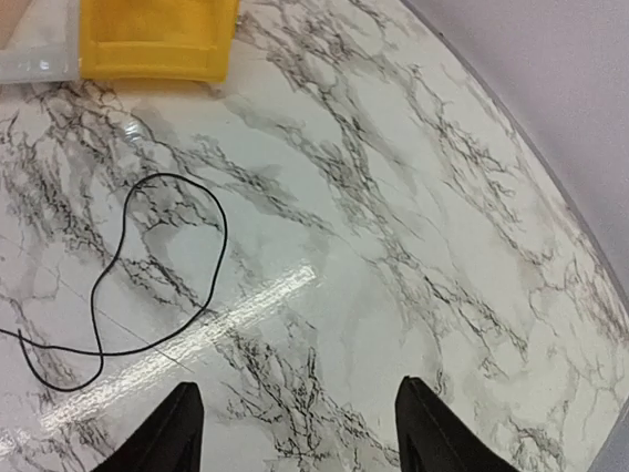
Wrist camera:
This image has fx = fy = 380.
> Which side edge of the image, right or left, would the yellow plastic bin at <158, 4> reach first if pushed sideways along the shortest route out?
left
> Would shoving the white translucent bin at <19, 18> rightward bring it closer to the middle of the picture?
yes
